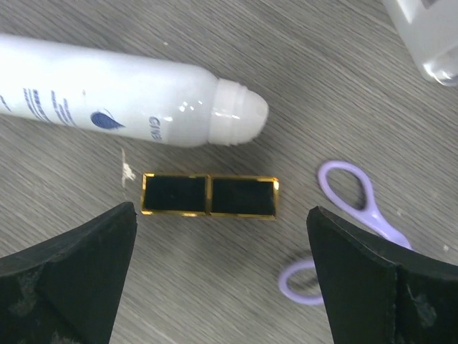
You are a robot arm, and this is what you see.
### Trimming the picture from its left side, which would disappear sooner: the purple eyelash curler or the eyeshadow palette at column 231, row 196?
the eyeshadow palette

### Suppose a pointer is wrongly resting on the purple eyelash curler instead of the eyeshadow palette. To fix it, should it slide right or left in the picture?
left

